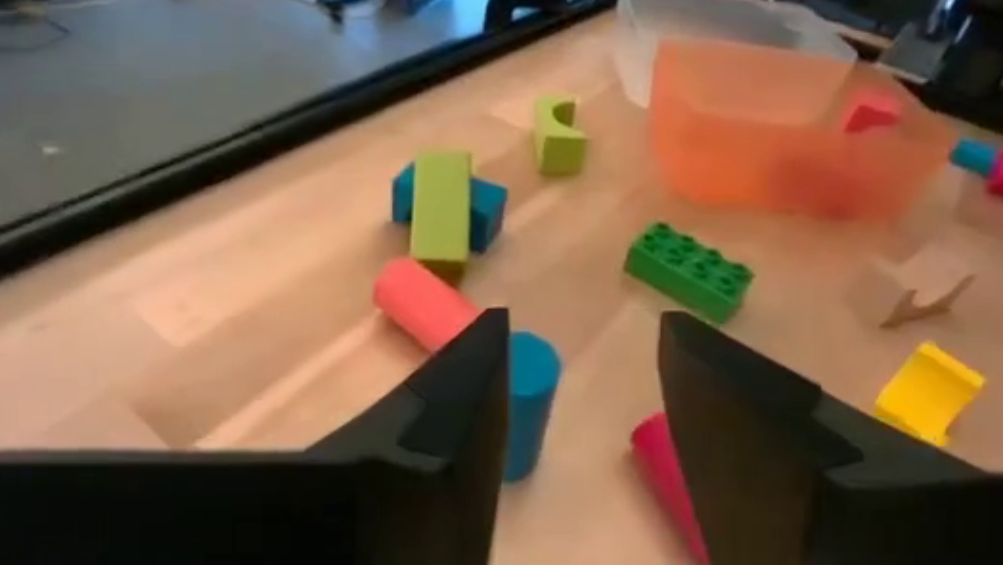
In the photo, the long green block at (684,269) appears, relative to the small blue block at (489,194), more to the right.
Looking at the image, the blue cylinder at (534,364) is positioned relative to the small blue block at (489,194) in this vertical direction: down.
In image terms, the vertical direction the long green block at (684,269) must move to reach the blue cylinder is down.
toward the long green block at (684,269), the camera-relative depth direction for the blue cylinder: farther
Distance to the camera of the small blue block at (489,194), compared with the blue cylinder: farther.
